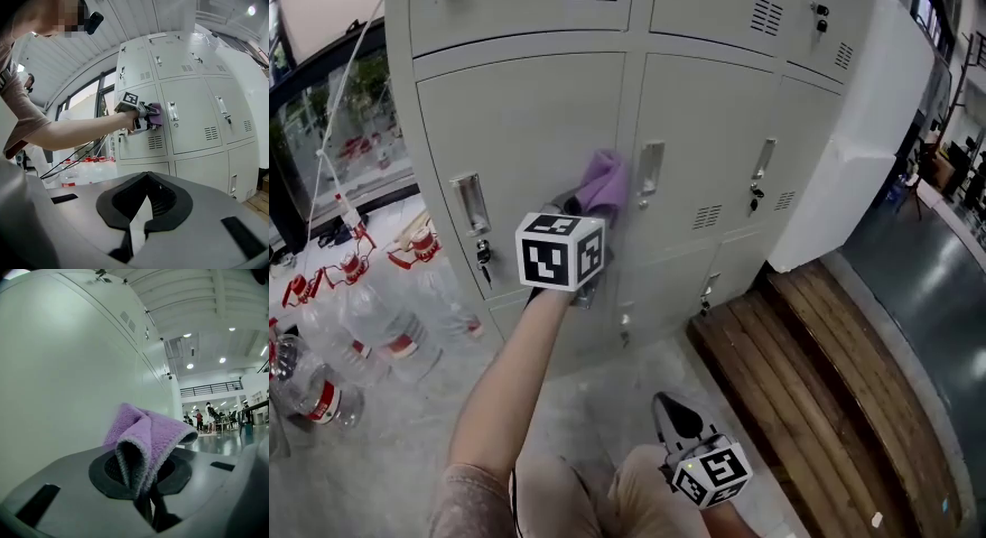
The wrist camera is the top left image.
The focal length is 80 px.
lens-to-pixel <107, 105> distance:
168.1 cm
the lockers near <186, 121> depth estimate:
33.7 cm
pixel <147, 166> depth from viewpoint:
37.9 cm
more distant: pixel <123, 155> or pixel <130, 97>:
pixel <123, 155>
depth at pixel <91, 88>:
192.3 cm
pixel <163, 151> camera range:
36.2 cm
